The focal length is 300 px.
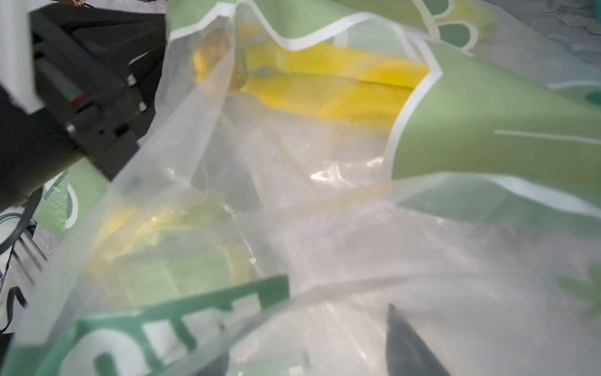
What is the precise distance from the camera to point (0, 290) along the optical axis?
0.608 metres

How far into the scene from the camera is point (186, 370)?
7.7 centimetres

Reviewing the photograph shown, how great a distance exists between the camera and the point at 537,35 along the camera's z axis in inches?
7.92

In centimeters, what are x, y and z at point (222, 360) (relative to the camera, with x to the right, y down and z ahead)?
(-2.3, 4.8, 9.3)

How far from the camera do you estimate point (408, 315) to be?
0.746 feet

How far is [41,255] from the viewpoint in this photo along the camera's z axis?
1.799 feet

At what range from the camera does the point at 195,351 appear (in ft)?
0.267

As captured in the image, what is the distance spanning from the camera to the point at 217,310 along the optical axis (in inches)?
6.46

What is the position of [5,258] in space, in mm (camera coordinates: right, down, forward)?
(-576, 127, 607)

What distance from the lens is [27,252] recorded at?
0.575m

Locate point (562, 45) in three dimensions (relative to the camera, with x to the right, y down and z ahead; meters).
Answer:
(0.183, -0.093, 0.195)

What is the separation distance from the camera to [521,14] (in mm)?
209
